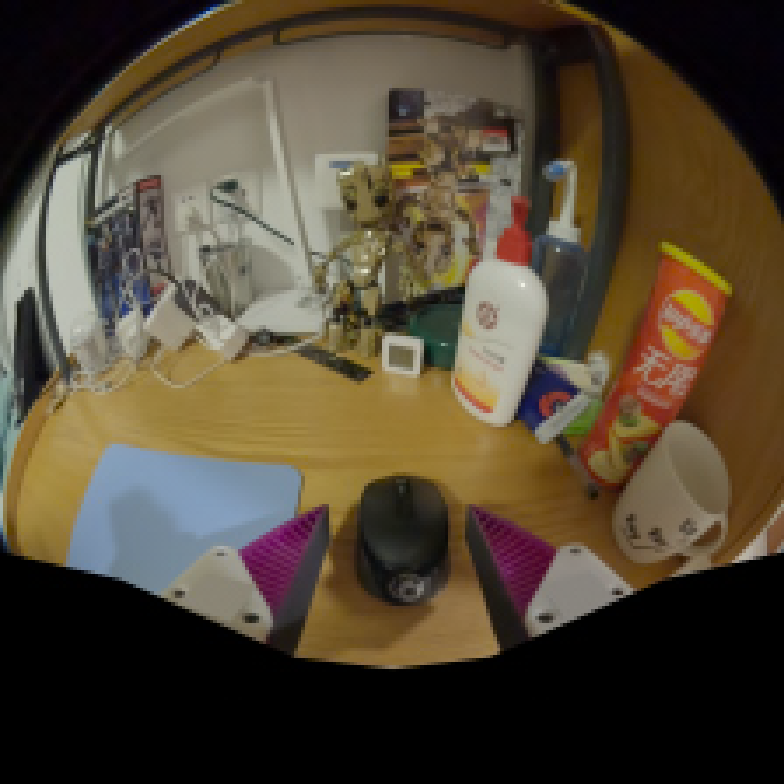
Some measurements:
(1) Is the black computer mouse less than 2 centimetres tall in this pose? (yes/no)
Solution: no
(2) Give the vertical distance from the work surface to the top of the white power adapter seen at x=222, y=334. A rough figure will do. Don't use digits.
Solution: four centimetres
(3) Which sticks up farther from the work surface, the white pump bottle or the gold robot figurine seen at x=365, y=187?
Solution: the gold robot figurine
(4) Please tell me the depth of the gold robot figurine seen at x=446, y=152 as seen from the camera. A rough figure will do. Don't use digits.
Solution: thirty-one centimetres
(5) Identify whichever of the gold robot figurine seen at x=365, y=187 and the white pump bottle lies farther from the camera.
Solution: the gold robot figurine
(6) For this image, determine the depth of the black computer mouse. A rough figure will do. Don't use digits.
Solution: eighteen centimetres
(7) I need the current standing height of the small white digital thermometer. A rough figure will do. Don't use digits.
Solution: four centimetres
